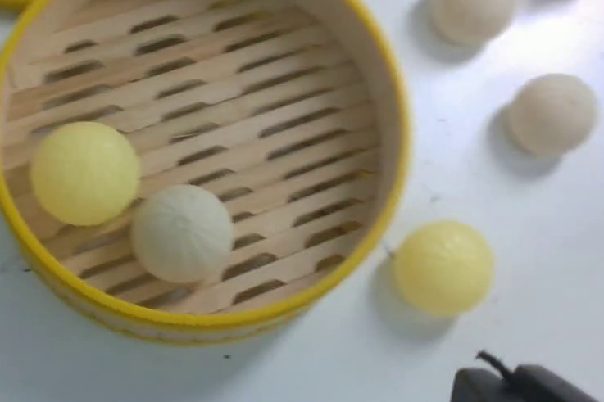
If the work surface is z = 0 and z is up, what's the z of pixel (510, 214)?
0 centimeters
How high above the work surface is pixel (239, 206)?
3 centimeters
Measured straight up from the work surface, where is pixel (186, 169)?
3 centimeters
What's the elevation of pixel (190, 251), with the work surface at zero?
6 centimeters
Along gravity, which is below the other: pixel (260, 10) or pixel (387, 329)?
pixel (387, 329)
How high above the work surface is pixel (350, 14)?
6 centimeters
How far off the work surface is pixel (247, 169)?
3 centimeters
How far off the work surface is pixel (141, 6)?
3 centimeters
